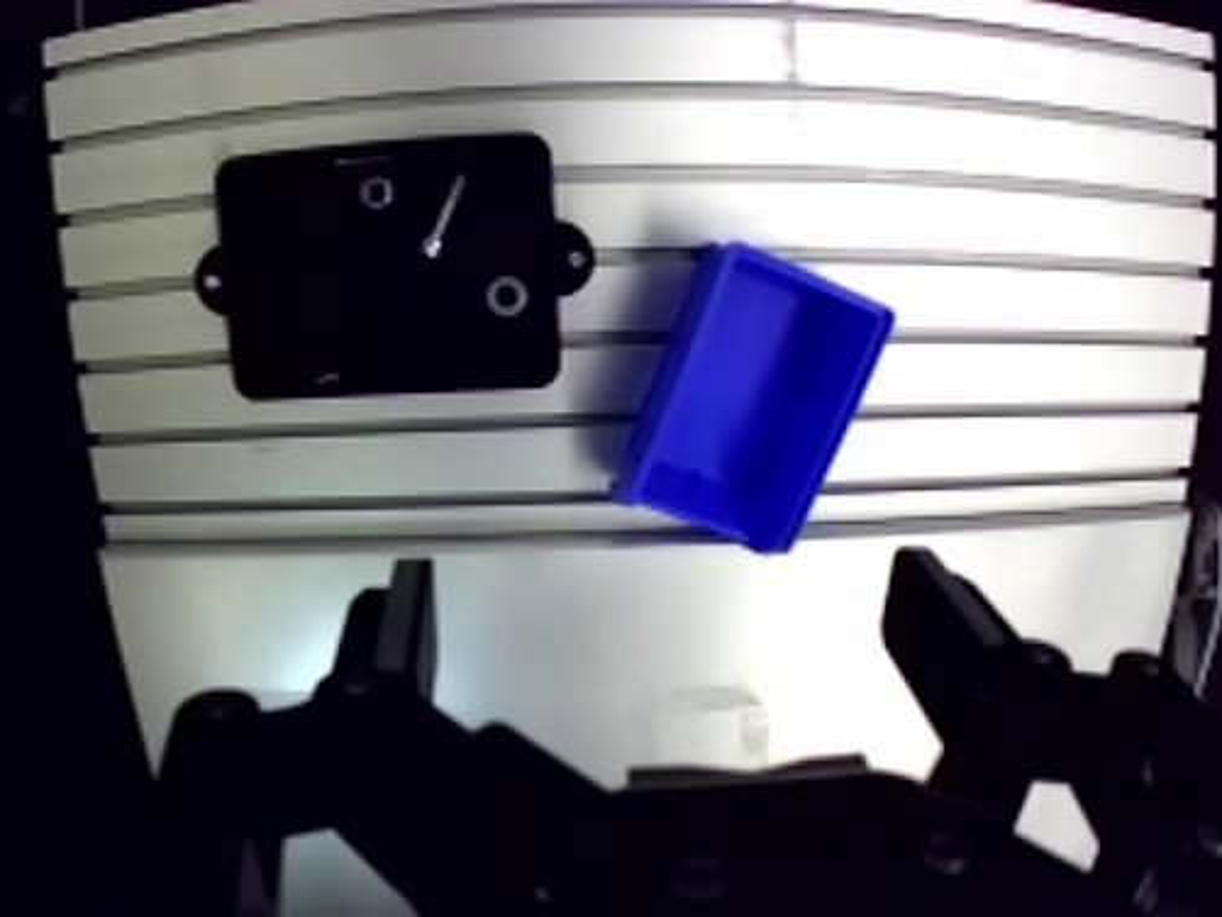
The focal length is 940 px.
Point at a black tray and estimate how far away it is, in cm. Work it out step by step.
Position in the image: (301, 330)
Edge pixels: (196, 278), (593, 256)
Apparent span = sqrt((593 - 196)^2 + (278 - 256)^2) = 398 px
Actual span ≈ 24.1 cm
Distance = focal length * actual span / apparent span = 940 * 24.1 / 398 = 56.9 cm
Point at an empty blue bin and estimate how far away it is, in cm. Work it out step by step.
Position in the image: (750, 391)
Edge pixels: (659, 363), (846, 435)
Apparent span = sqrt((846 - 659)^2 + (435 - 363)^2) = 200 px
Actual span ≈ 11.3 cm
Distance = focal length * actual span / apparent span = 940 * 11.3 / 200 = 53.1 cm
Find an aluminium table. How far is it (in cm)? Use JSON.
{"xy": [1057, 242], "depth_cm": 51.9}
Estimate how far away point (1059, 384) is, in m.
0.549
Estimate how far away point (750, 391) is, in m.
0.563
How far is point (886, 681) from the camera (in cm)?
61.1
